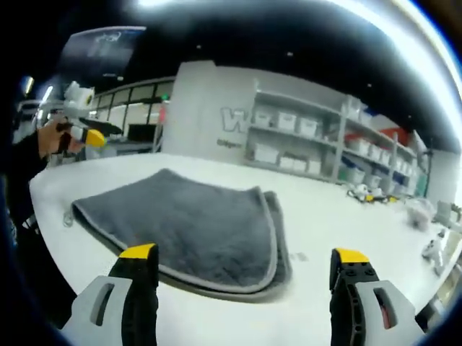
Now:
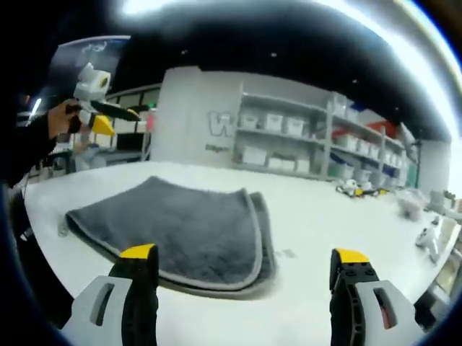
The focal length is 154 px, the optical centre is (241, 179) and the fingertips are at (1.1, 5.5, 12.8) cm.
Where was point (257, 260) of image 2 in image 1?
[272, 263]
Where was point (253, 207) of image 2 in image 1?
[267, 207]
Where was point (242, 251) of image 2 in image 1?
[256, 253]
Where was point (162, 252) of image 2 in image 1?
[171, 250]
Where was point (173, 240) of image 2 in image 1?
[184, 238]
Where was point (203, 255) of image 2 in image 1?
[216, 255]
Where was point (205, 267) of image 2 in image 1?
[218, 269]
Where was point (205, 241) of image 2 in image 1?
[217, 240]
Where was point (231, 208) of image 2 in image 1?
[243, 207]
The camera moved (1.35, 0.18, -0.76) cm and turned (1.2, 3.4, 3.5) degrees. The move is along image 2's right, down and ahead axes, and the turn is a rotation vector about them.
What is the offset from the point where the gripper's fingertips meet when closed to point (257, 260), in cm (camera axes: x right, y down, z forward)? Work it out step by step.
In image 1: (272, 263)
Lens distortion: too large to triangulate
Estimated depth ≈ 16.8 cm
Right of the camera ≈ 2.0 cm
Down from the camera ≈ 9.9 cm
From the fingertips = (right, down, depth) − fingertips = (2.0, 9.9, 16.8) − (1.1, 5.5, 12.8) = (0.9, 4.4, 4.0) cm
Between the fingers? no
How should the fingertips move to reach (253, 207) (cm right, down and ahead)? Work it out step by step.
In image 1: (267, 207)
Lens distortion: small
Without the rotation = (267, 207) rotated by (-1.2, -3.4, -3.5) degrees = (260, 209)
Shift in x = 260 − 253 = 7 px, too small to triangulate
Estimated depth ≈ 33.4 cm
Right of the camera ≈ 2.5 cm
Down from the camera ≈ 6.2 cm
From the fingertips = (right, down, depth) − fingertips = (2.5, 6.2, 33.4) − (1.1, 5.5, 12.8) = (1.4, 0.7, 20.6) cm
Between the fingers? no
